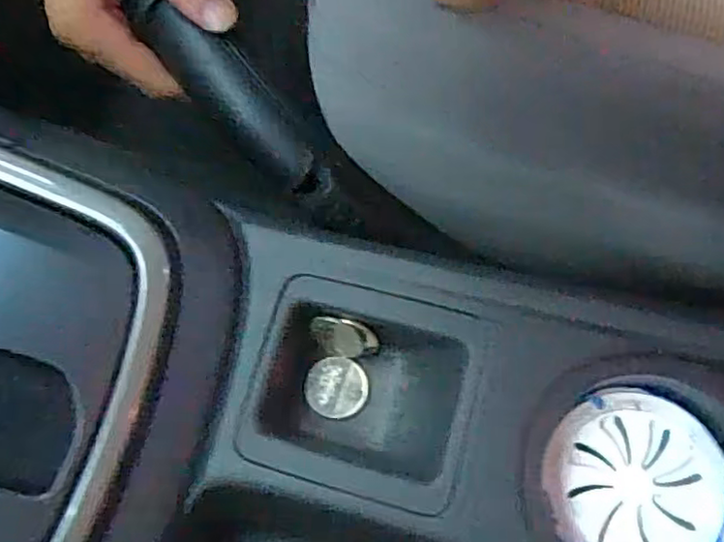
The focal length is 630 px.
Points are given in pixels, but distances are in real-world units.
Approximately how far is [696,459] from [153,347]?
0.205m

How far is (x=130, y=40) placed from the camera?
294 mm

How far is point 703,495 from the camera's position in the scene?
23.4 cm

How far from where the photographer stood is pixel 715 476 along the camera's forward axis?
0.772 ft

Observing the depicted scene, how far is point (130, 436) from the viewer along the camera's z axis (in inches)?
8.63

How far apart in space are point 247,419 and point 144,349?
0.148ft

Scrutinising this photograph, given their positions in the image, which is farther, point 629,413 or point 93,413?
point 629,413

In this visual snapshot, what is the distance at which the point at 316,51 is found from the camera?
0.301 metres

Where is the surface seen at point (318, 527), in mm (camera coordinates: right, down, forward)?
(-16, 98, 241)

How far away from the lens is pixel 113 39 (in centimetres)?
29.1

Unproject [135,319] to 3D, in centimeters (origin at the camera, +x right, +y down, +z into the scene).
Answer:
(-8.2, 1.8, 22.7)

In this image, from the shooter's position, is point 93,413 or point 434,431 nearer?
point 93,413

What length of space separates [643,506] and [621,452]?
0.020 m

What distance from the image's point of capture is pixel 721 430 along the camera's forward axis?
0.783 feet

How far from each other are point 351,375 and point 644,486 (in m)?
0.118

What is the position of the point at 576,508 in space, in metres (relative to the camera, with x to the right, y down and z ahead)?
(0.080, 0.088, 0.235)

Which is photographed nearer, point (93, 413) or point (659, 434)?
point (93, 413)

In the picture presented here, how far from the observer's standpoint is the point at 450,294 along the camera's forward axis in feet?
0.786

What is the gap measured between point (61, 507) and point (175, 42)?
0.688 feet

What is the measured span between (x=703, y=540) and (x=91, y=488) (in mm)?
217

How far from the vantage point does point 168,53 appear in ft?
0.995
